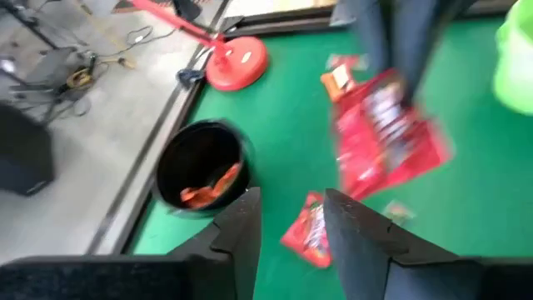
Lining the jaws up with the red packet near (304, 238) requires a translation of forty millimetres right and one hundred ninety-three millimetres down.
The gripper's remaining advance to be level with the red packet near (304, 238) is two hundred twenty-seven millimetres.
